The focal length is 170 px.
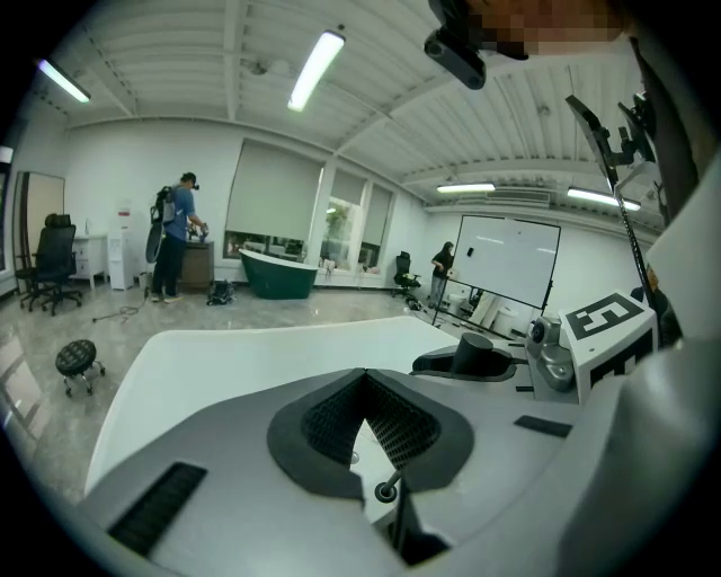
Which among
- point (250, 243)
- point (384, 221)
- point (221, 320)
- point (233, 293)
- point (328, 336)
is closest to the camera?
point (328, 336)

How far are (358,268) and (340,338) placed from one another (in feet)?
10.428

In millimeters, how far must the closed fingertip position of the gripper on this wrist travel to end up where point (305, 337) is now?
713

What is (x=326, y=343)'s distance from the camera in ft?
2.636

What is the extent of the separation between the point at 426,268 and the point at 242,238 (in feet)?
14.980

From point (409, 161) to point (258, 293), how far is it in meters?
3.632

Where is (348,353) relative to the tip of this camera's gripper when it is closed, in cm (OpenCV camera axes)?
(-8.3, 30.7, 77.1)

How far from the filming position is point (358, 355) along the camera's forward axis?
0.915 metres

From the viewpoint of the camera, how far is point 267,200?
2569 millimetres

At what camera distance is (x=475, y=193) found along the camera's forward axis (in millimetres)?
3177

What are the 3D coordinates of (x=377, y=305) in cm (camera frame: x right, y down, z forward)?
(29.2, 36.9, 319.9)

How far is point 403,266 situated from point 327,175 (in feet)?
8.807

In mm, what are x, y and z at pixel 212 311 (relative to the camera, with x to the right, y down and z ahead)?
(-1758, 294, 1606)

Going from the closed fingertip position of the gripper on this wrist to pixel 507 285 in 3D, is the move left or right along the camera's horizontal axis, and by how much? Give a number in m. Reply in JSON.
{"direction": "right", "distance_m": 1.616}

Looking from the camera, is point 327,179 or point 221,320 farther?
point 327,179

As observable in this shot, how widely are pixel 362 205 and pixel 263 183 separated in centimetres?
205.1

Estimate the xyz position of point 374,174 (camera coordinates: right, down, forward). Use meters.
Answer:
(0.271, -2.547, 3.442)

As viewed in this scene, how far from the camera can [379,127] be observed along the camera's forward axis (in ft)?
6.609

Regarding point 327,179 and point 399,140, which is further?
point 327,179

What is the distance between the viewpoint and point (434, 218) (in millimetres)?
4583

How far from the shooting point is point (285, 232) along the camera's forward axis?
2959 mm

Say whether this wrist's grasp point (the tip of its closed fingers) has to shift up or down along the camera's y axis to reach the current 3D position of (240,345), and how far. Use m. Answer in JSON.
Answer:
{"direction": "down", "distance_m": 0.184}

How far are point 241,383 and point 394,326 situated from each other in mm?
894

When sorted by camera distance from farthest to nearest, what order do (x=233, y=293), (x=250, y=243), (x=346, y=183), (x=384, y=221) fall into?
(x=384, y=221), (x=346, y=183), (x=250, y=243), (x=233, y=293)

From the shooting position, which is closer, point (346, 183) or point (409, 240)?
point (346, 183)

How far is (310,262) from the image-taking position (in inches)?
129.47

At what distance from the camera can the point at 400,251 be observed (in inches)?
175.93
